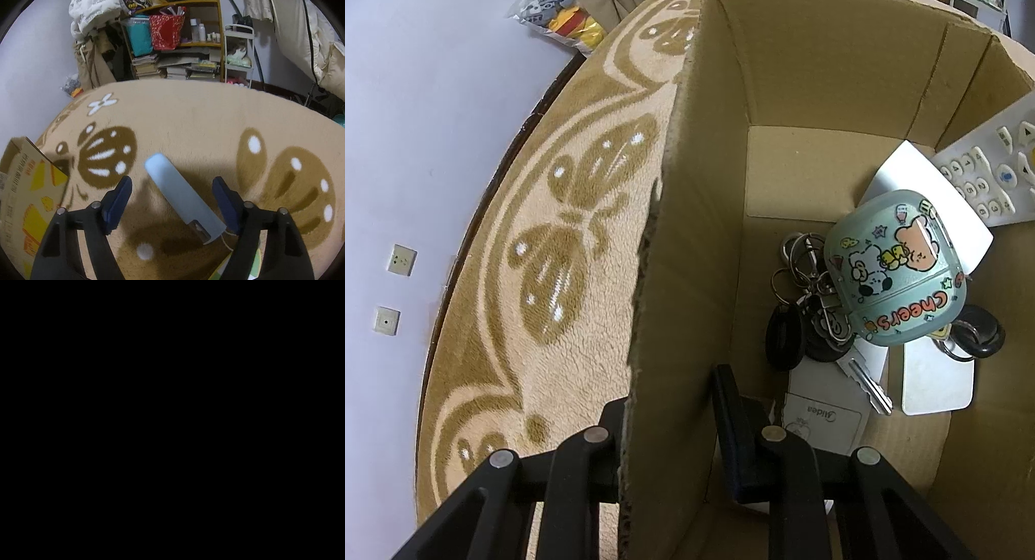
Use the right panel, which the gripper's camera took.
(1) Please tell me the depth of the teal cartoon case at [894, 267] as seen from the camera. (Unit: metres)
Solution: 0.096m, roughly.
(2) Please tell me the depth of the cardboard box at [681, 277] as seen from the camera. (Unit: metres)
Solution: 0.082m, roughly.
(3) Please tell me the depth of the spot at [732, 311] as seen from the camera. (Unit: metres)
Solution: 0.157m, roughly.
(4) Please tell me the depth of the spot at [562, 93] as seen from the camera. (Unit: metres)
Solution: 0.311m, roughly.
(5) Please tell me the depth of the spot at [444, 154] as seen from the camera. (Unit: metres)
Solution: 0.688m, roughly.
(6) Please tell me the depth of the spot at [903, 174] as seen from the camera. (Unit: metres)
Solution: 0.108m, roughly.
